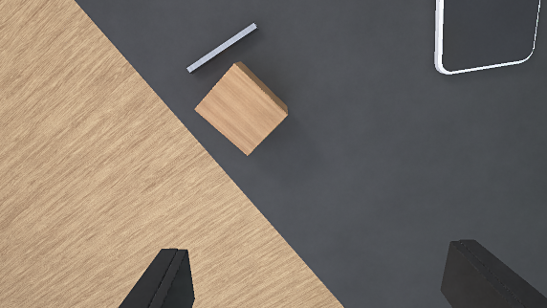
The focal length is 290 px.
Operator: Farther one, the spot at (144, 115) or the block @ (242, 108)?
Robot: The spot at (144, 115), by depth.
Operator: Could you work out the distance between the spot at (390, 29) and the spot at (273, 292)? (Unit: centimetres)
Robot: Approximately 147.0 cm.
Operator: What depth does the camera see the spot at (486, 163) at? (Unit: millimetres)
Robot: It's roughly 242 mm from the lens.
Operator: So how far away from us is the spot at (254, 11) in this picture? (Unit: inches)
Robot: 8.2 in from the camera.
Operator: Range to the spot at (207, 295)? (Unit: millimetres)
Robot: Roughly 1463 mm from the viewpoint.
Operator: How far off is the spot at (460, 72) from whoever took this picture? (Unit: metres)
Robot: 0.212 m from the camera.
